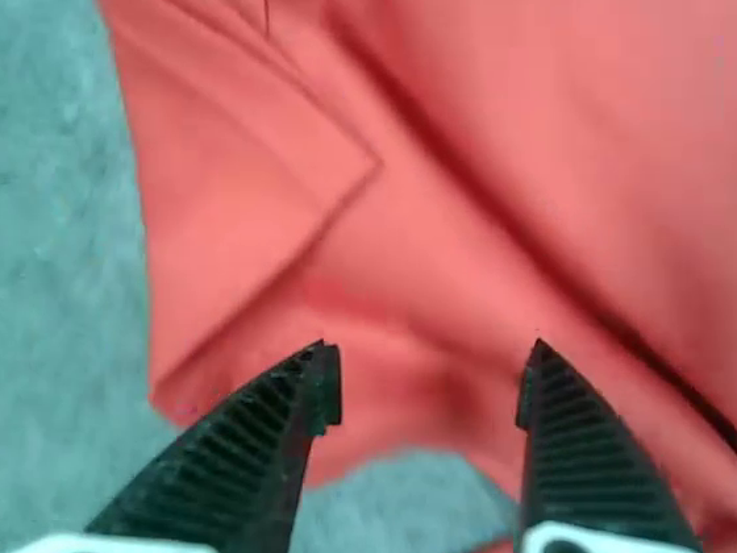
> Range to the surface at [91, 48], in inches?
6.2 inches
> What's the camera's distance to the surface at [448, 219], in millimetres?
157 millimetres
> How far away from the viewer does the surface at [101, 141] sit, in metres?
0.166 metres
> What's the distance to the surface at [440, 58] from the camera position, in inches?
5.8 inches
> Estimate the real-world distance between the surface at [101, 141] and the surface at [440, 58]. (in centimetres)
9.4 centimetres
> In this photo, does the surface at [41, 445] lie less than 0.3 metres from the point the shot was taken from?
Yes
